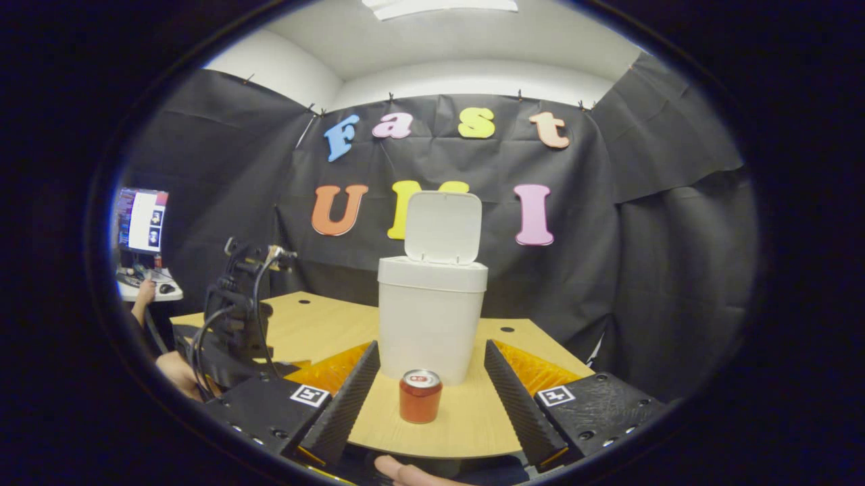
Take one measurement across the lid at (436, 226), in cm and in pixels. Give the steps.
True size ~ 19.2 cm
Opposite edges: (405, 224), (480, 230)
Size in pixels = sqrt((480 - 405)**2 + (230 - 224)**2) = 75 px
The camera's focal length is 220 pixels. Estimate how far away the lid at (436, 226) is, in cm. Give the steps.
Distance from the camera = focal length * true size / size in pixels = 220 * 19.2 / 75 = 56.3 cm
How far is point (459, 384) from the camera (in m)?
0.393
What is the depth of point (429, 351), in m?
0.375
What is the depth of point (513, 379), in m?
0.091
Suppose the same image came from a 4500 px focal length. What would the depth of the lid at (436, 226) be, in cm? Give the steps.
Distance from the camera = focal length * true size / size in pixels = 4500 * 19.2 / 75 = 1152.0 cm
